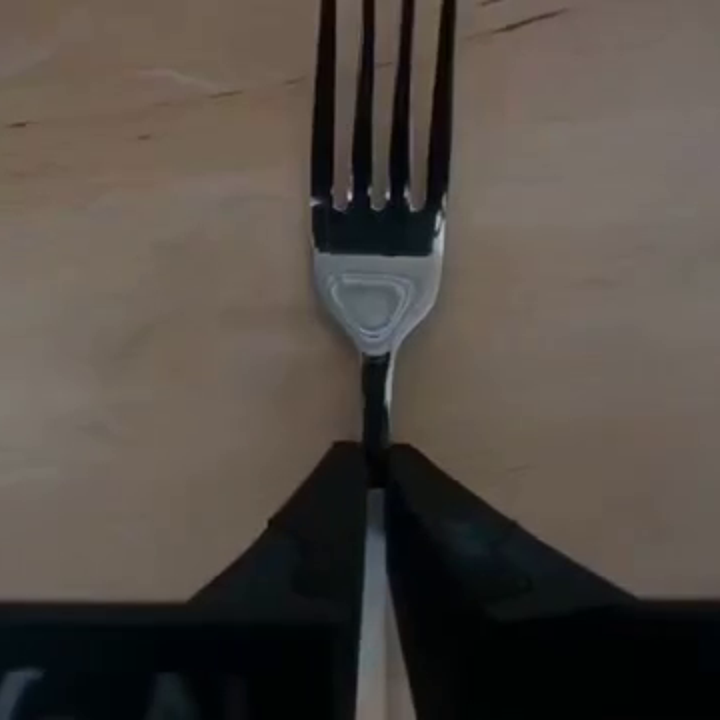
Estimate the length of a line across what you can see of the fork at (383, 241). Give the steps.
Actual span ≈ 2.1 cm
Edges: (312, 239), (442, 243)
Span in pixels = √((442 - 312)² + (243 - 239)²) = 130 px
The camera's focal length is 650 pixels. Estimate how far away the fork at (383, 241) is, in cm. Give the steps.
Depth = focal length · actual span / span in pixels = 650 · 2.1 / 130 = 10.5 cm
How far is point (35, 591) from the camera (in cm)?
12.1
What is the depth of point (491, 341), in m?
0.109
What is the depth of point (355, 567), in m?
0.067
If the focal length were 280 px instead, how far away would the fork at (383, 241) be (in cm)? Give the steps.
Depth = focal length · actual span / span in pixels = 280 · 2.1 / 130 = 4.5 cm
